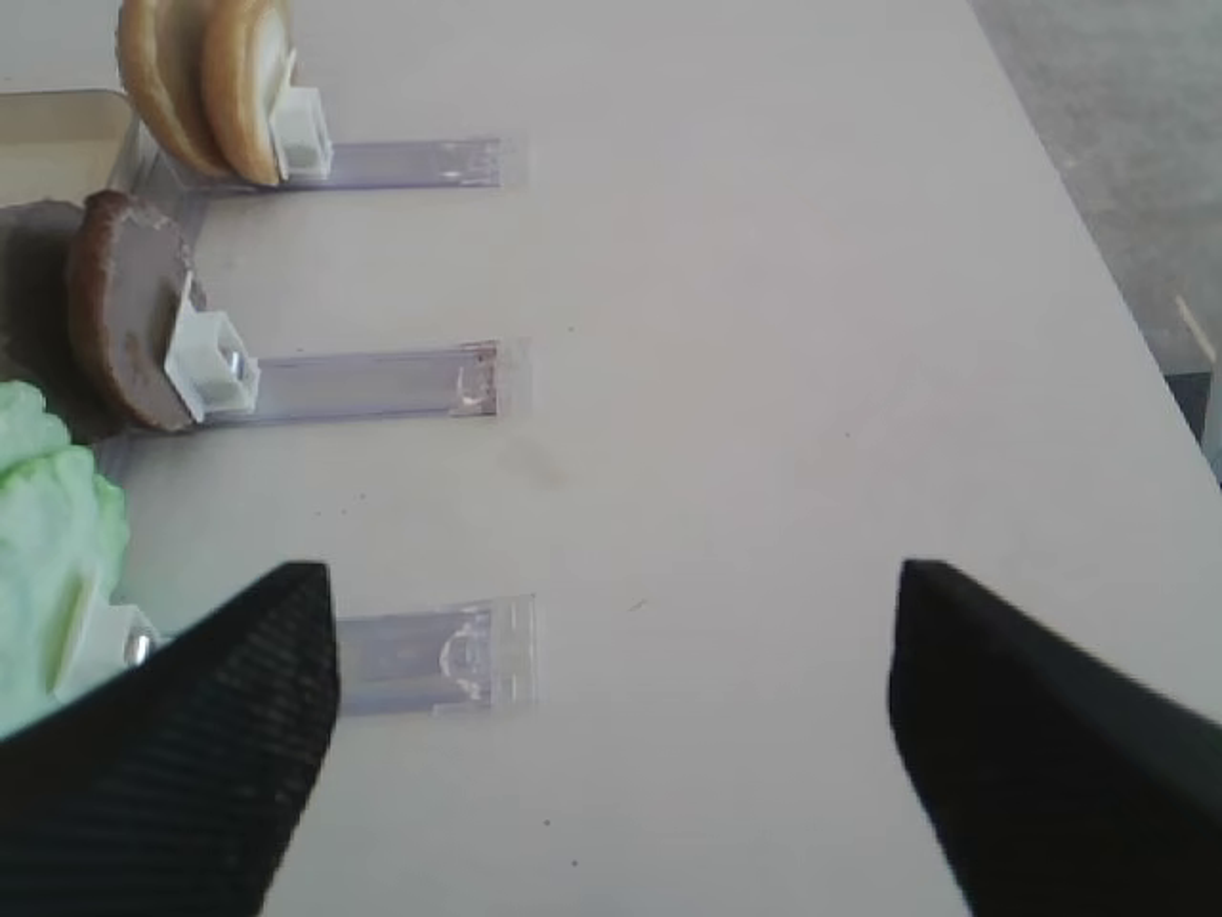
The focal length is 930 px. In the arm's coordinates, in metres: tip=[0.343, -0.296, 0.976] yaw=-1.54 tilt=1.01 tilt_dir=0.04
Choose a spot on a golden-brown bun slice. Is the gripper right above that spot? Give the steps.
Golden-brown bun slice: pixel (249, 42)
Spot straight below the gripper: (620, 885)
Offset right in the image ≈ -0.135 m
Offset up in the image ≈ 0.268 m
Image right, in the arm's axes = (cos(yaw), sin(yaw)) = (cos(-1.54), sin(-1.54)) = (0.031, -1.000)
Image up, in the arm's axes = (-sin(yaw), cos(yaw)) = (1.000, 0.031)
Move = offset right × image right + offset up × image up = -0.135 × (0.031, -1.000) + 0.268 × (1.000, 0.031) = (0.264, 0.143) m
Target = tip + move = (0.343, -0.296) + (0.264, 0.143) = (0.607, -0.153) m
Distance to move = √(0.264² + 0.143²) = 0.300 m
Lined up (within 0.02 m)? 0.300 ≥ 0.02, so no
